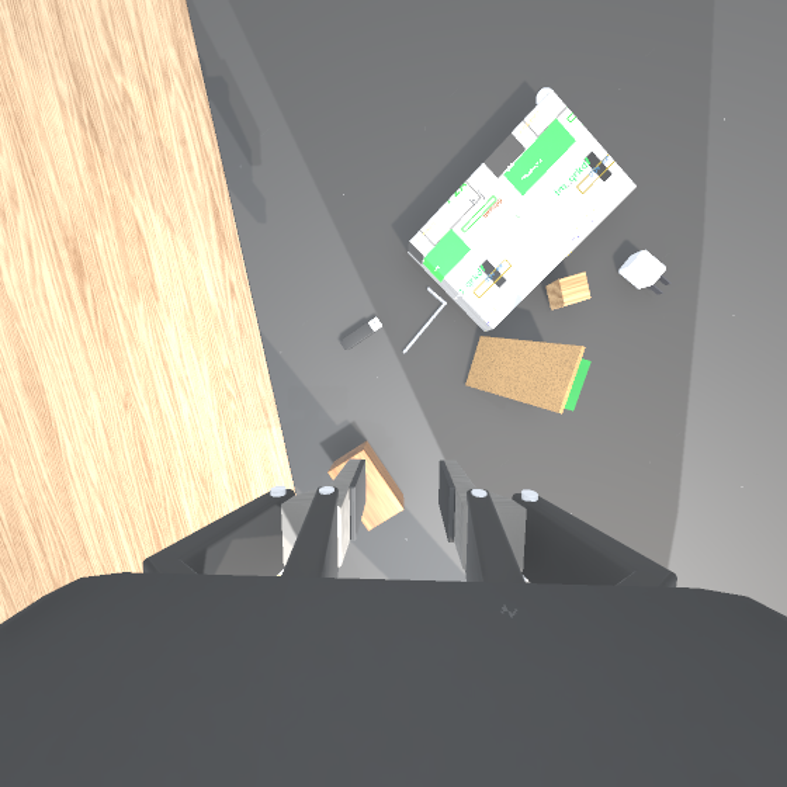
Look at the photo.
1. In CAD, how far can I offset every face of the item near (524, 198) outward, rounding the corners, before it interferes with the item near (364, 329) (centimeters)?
8
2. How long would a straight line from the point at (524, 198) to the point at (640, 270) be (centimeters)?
15
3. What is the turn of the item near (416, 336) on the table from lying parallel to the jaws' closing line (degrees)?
50
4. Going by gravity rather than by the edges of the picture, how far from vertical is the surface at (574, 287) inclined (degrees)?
90
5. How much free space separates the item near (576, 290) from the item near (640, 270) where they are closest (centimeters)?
5
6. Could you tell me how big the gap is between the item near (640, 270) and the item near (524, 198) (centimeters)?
6
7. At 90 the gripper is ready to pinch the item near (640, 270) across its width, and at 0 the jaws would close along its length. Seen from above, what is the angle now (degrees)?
37
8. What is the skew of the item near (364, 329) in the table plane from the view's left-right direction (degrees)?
33
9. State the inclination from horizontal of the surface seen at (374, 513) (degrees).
0
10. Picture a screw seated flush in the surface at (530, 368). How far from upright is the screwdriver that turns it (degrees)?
56
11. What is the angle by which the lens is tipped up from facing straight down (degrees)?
6
